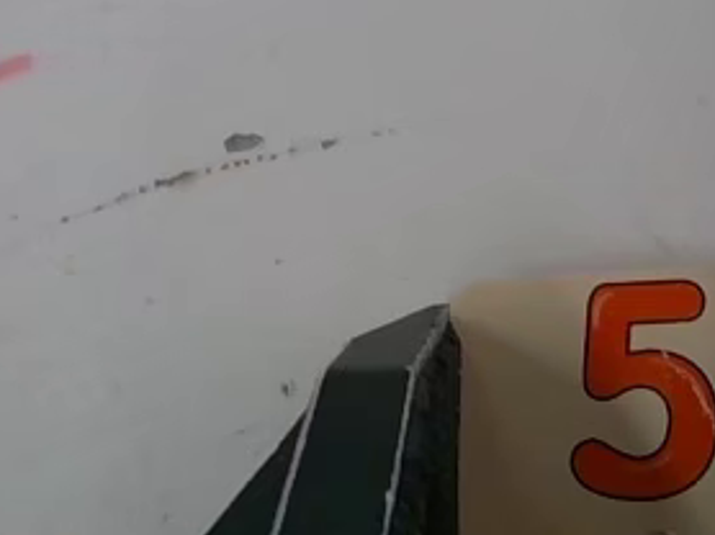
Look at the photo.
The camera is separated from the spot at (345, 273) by 10.8 centimeters.
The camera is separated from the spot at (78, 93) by 12.1 centimeters.
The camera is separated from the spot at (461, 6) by 11.7 centimeters.
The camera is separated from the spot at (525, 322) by 9.8 centimeters.
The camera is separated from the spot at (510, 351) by 9.8 centimeters.
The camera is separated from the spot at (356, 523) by 6.5 centimeters.
